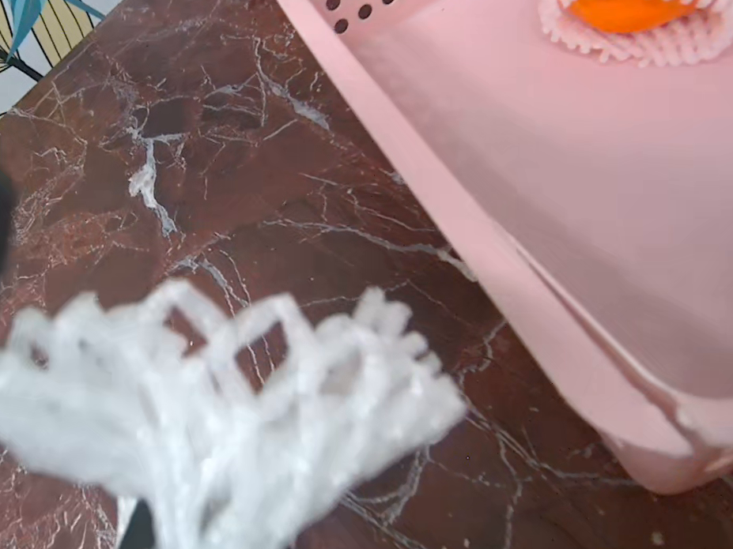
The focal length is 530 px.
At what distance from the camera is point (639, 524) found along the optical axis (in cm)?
19.2

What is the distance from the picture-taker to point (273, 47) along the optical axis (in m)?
0.351

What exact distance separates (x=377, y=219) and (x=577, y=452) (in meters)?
0.112

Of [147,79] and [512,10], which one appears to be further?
[147,79]

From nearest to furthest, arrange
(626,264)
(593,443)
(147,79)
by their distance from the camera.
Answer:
(593,443) < (626,264) < (147,79)

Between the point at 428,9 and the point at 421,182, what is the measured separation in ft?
0.651

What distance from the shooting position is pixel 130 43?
408 millimetres

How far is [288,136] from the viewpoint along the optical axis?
30.4 cm

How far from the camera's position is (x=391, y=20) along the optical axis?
31.5 cm

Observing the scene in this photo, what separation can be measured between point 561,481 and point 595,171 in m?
0.112

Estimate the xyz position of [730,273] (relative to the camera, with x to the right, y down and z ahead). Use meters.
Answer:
(0.110, -0.003, 0.218)

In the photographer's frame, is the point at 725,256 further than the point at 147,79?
No

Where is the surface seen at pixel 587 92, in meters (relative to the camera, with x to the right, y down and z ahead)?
(0.090, -0.076, 0.265)

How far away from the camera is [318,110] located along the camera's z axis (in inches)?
12.15

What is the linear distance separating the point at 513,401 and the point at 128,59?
0.368m

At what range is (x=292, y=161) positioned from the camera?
294mm

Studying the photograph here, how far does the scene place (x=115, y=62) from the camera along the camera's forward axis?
402 mm

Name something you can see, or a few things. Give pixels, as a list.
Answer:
- foam net [194,420]
